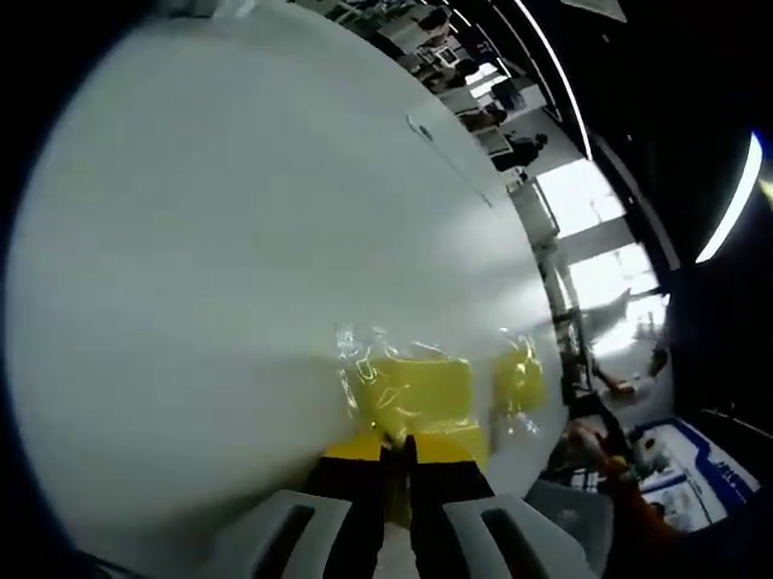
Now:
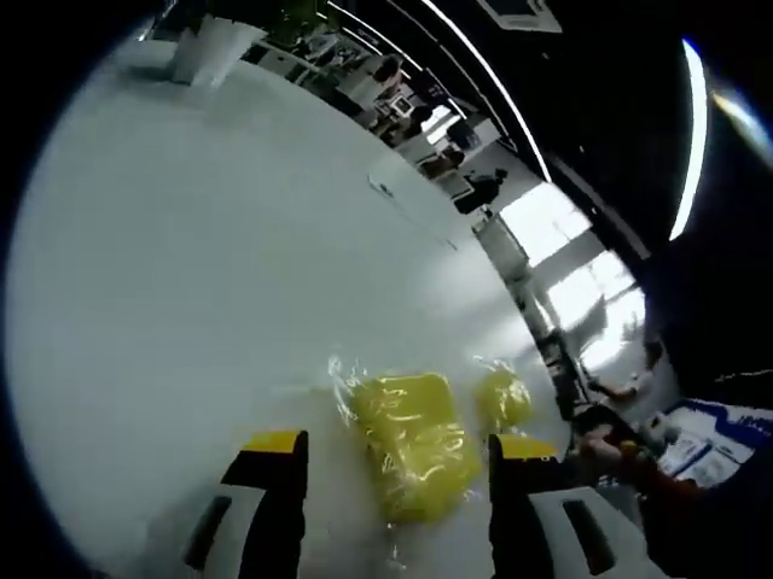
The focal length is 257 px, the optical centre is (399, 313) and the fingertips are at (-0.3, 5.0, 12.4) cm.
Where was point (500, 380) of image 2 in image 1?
[520, 358]
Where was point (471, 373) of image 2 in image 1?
[490, 344]
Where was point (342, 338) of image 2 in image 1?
[362, 299]
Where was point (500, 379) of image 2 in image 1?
[520, 357]
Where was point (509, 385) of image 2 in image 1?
[526, 365]
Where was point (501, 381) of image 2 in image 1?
[520, 359]
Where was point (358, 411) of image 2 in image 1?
[365, 401]
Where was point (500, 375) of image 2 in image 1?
[521, 353]
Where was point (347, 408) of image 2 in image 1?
[353, 395]
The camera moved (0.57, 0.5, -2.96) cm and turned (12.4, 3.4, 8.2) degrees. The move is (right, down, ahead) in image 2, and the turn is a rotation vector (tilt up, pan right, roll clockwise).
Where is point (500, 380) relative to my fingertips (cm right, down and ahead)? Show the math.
Match in image 1: (520, 358)
Lens distortion: too large to triangulate
Depth by eye ≈ 29.5 cm
Right of the camera ≈ 12.6 cm
Down from the camera ≈ 8.3 cm
Offset = (right, down, depth) - fingertips = (12.6, 8.3, 29.5) - (-0.3, 5.0, 12.4) = (12.9, 3.3, 17.1) cm
Would closing now pinch that exact spot? no
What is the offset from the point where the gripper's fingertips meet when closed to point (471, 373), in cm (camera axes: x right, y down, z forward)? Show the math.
Match in image 1: (490, 344)
Lens distortion: too large to triangulate
Depth by eye ≈ 29.4 cm
Right of the camera ≈ 8.7 cm
Down from the camera ≈ 7.2 cm
Offset = (right, down, depth) - fingertips = (8.7, 7.2, 29.4) - (-0.3, 5.0, 12.4) = (9.0, 2.2, 17.0) cm
Would closing now pinch that exact spot? no
